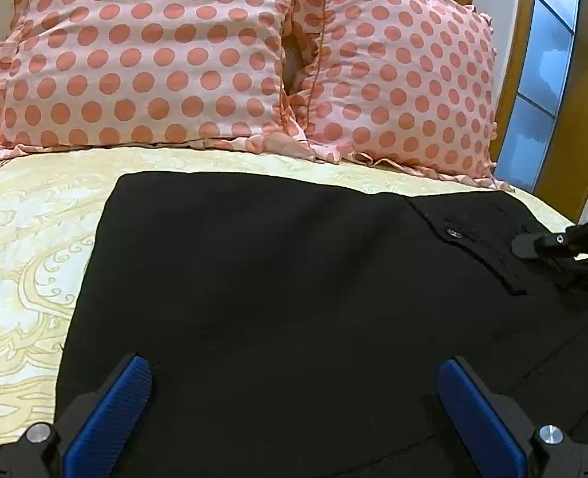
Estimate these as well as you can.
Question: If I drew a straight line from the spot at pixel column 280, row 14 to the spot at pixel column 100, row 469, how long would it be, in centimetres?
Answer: 55.5

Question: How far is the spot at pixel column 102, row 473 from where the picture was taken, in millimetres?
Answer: 64

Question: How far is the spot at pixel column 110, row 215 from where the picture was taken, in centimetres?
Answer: 18.3

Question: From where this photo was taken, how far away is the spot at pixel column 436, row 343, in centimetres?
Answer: 14.3

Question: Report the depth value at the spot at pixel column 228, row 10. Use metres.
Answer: 0.410

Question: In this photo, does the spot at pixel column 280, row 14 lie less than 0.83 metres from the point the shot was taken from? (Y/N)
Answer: Y

